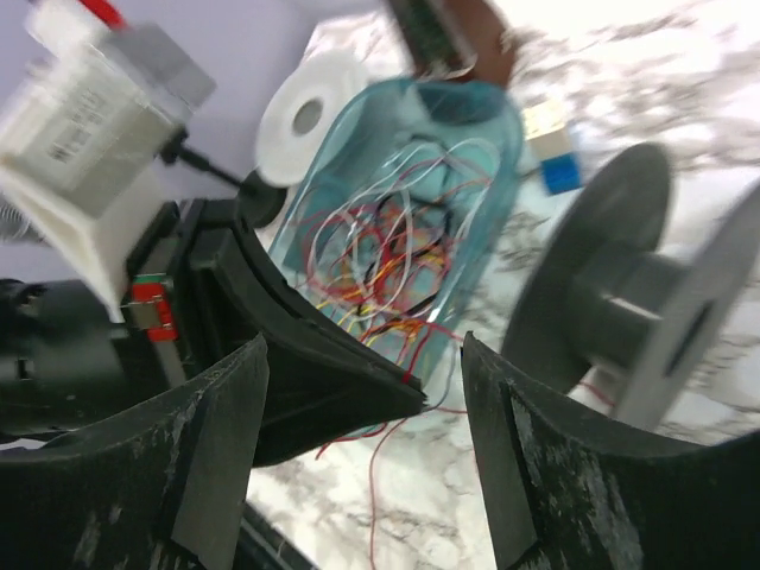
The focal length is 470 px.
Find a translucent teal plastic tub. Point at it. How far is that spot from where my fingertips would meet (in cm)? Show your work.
Where the fingertips would meet: pixel (364, 349), depth ~ 14.9 cm
Translucent teal plastic tub: pixel (418, 157), depth ~ 56.6 cm
Ahead = object depth - fingertip depth = 56.6 - 14.9 = 41.7 cm
Right of the fingertips ~ 4.9 cm
Down from the fingertips ~ -17.8 cm
Total distance = sqrt(ahead**2 + right**2 + down**2) = sqrt(41.7**2 + 4.9**2 + (-17.8)**2) = 45.6 cm
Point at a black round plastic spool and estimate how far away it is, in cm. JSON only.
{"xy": [606, 303], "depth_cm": 24.7}
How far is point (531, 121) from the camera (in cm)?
40.3
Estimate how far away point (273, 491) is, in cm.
55.7
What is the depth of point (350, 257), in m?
0.581
